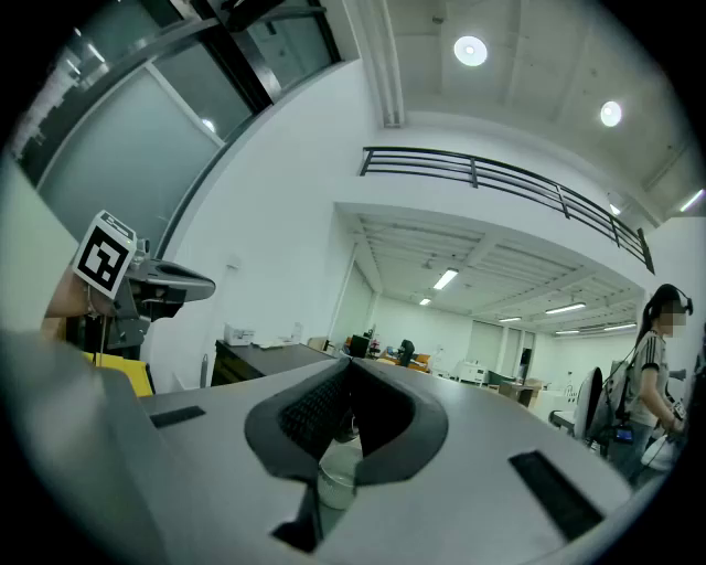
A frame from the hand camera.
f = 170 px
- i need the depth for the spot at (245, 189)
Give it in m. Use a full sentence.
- From the viewpoint of this photo, the spot at (245, 189) is 0.878 m away.
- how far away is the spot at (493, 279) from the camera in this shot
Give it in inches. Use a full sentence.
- The spot at (493, 279) has a depth from the camera of 113.0 in.
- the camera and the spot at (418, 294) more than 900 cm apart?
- Nope
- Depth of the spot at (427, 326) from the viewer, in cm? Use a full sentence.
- In camera coordinates, the spot at (427, 326) has a depth of 587.4 cm.
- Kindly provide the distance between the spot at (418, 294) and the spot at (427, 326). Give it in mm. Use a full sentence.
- Measured point to point, the spot at (418, 294) and the spot at (427, 326) are 1444 mm apart.
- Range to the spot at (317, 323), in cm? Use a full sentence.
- The spot at (317, 323) appears at a camera distance of 225.4 cm.
